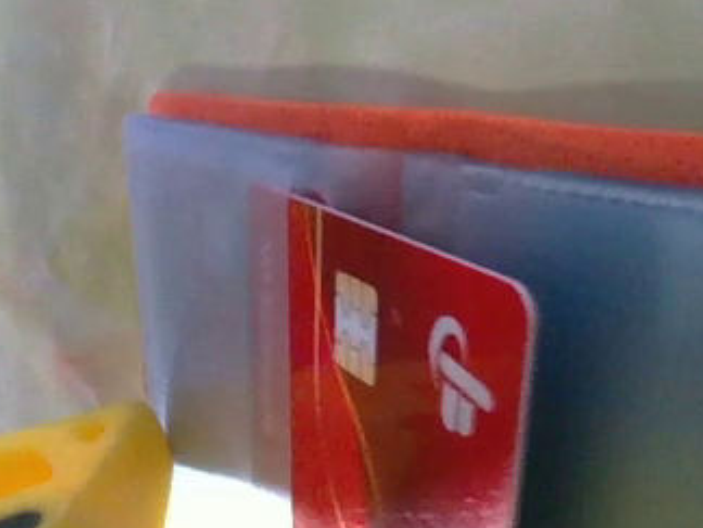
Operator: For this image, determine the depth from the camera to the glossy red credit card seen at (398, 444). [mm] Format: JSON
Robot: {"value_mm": 88}
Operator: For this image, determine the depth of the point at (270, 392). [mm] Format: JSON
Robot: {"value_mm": 126}
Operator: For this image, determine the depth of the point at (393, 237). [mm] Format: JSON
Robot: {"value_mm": 85}
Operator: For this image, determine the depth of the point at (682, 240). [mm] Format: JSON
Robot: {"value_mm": 72}
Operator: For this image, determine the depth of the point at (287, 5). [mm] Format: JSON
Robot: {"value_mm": 118}
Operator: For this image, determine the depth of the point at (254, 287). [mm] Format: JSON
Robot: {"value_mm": 124}
